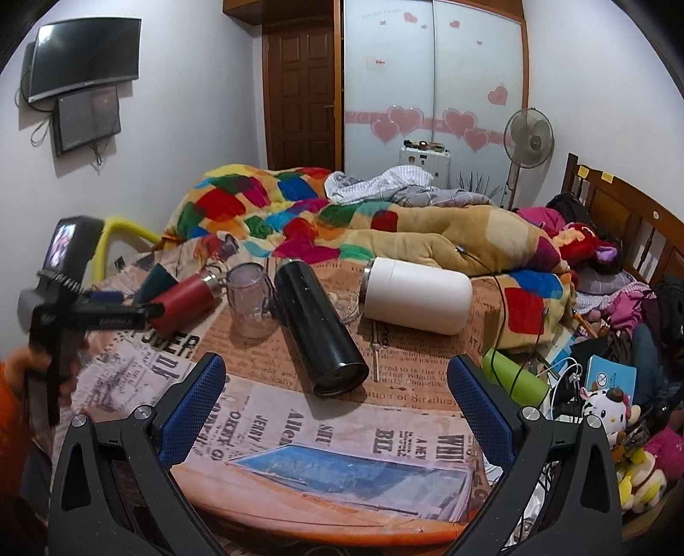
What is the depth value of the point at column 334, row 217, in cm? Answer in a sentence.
The depth of the point at column 334, row 217 is 83.0 centimeters.
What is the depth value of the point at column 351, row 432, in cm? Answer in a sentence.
The depth of the point at column 351, row 432 is 24.5 centimeters.
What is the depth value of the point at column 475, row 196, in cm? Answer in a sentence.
The depth of the point at column 475, row 196 is 74.4 centimeters.
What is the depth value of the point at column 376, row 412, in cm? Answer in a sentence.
The depth of the point at column 376, row 412 is 26.2 centimeters.
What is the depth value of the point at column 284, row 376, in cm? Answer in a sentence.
The depth of the point at column 284, row 376 is 30.3 centimeters.
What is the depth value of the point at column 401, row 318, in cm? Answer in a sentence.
The depth of the point at column 401, row 318 is 32.3 centimeters.
